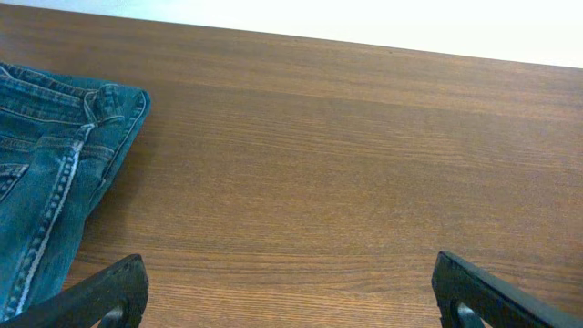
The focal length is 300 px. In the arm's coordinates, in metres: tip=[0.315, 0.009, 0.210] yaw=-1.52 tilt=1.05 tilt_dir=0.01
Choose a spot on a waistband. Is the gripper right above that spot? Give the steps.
Waistband: at (39, 98)
Spot straight below the gripper: below the image
Offset right in the image ≈ -0.277 m
Offset up in the image ≈ 0.220 m
Image right, in the arm's axes = (cos(yaw), sin(yaw)) = (cos(-1.52), sin(-1.52)) = (0.051, -0.999)
Image up, in the arm's axes = (-sin(yaw), cos(yaw)) = (0.999, 0.051)
Move = offset right × image right + offset up × image up = -0.277 × (0.051, -0.999) + 0.220 × (0.999, 0.051) = (0.206, 0.288) m
Goal = tip + move = (0.315, 0.009) + (0.206, 0.288) = (0.521, 0.297) m
Length of the move = √(0.206² + 0.288²) = 0.354 m
Lined up (within 0.02 m)? 0.354 ≥ 0.02, so no
